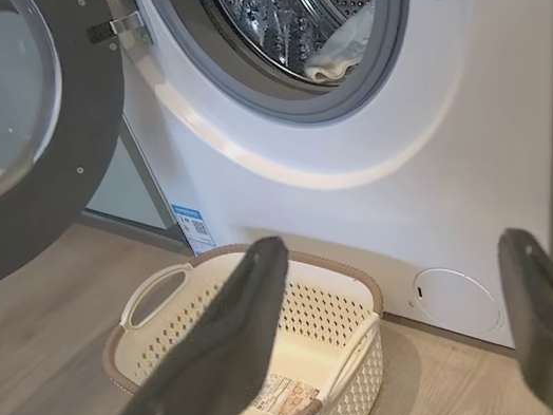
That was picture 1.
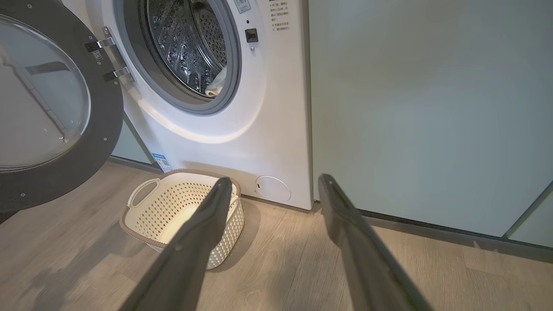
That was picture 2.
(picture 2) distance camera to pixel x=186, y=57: 651 mm
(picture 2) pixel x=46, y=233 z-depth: 728 mm
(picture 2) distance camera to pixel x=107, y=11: 452 mm
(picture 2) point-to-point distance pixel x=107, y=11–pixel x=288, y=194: 620 mm
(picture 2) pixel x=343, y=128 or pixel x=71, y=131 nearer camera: Pixel x=343, y=128
